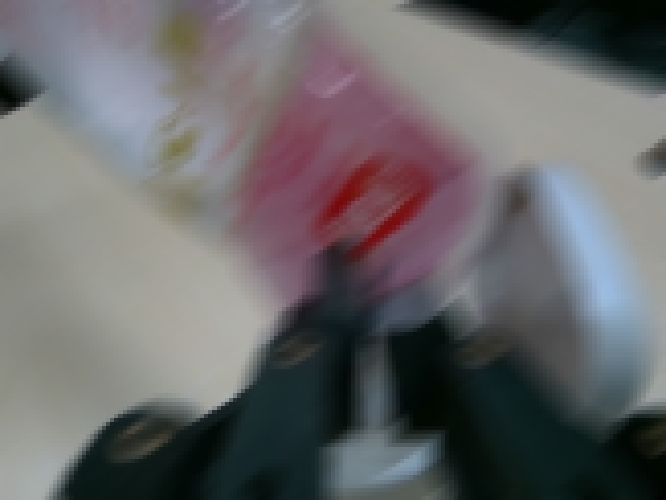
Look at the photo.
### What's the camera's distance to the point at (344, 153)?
10.3 cm

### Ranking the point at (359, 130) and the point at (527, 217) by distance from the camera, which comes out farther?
the point at (527, 217)

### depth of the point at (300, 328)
8.6 cm

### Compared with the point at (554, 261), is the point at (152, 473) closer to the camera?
yes

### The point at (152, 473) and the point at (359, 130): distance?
7.7 cm

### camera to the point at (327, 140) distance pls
10.4 cm

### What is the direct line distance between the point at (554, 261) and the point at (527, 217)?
2.2 cm

